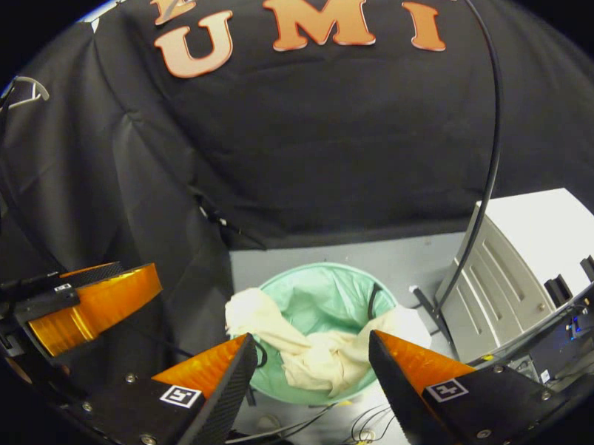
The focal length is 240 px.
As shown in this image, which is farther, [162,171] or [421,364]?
[162,171]

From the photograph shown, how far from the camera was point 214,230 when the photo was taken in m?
1.186

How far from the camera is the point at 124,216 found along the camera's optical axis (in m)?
0.707

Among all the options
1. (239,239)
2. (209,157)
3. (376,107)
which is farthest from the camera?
(239,239)

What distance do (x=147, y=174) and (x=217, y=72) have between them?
523 millimetres

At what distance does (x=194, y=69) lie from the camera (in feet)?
2.041

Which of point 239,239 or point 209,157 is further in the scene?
point 239,239

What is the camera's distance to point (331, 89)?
2.289ft

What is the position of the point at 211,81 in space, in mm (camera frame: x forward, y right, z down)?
(671, -310, -576)

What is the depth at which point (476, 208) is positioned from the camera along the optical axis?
528 millimetres

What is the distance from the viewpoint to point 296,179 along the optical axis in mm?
956

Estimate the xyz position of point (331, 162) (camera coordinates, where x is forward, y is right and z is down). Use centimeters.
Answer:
(88.9, 13.4, -26.7)

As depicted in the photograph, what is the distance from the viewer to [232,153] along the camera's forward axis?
2.887ft

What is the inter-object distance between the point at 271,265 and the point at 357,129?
0.843 metres

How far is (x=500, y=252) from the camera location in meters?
0.467

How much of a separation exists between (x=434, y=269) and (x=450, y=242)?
215 mm

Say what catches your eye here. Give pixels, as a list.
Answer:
- black cable (495, 151)

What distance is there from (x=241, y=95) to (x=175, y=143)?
333mm
